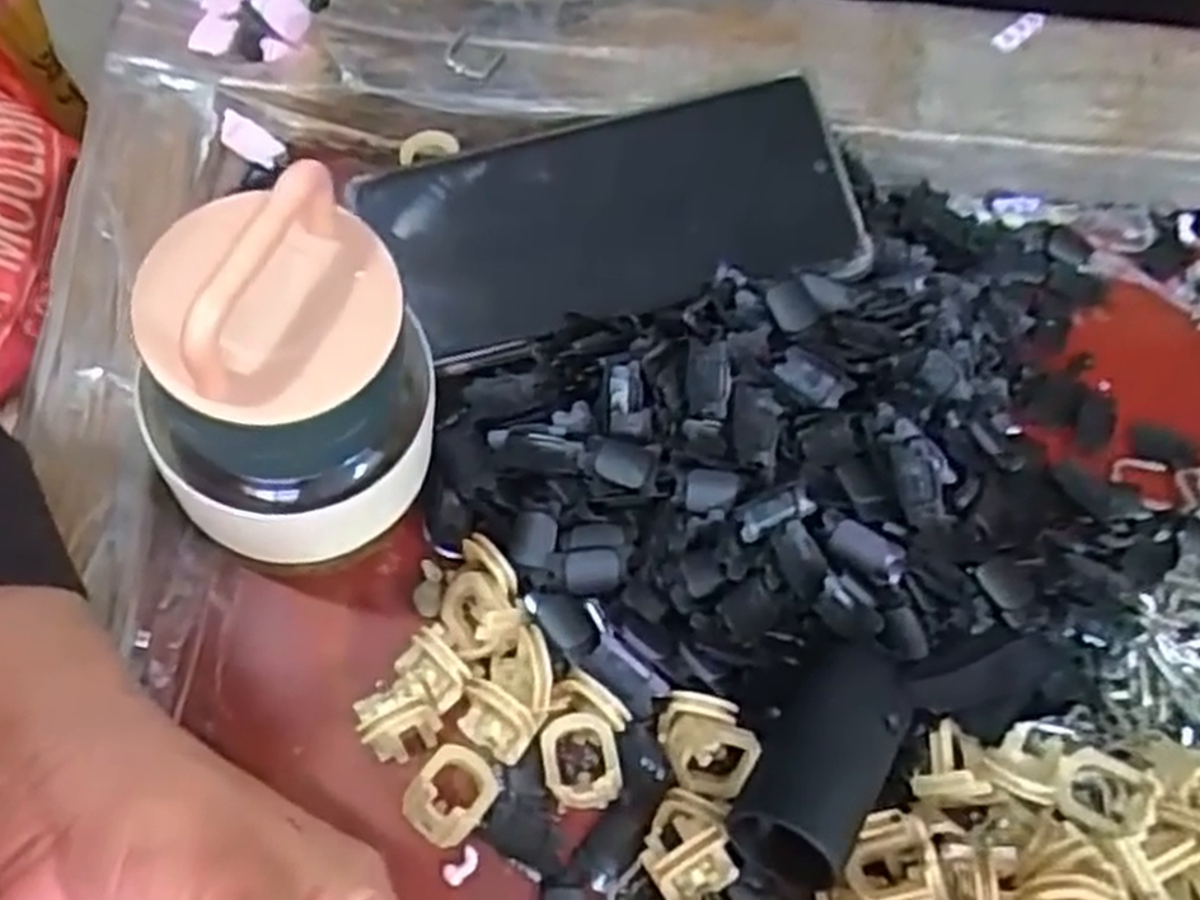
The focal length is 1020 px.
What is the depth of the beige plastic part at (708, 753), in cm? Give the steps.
Opposite edges: (711, 696), (711, 800)
Actual size ≈ 3.0 cm
Size in pixels = 800 − 696 = 104 px
Distance from the camera = focal length × actual size ÷ size in pixels = 1020 × 3.0 ÷ 104 = 29.4 cm
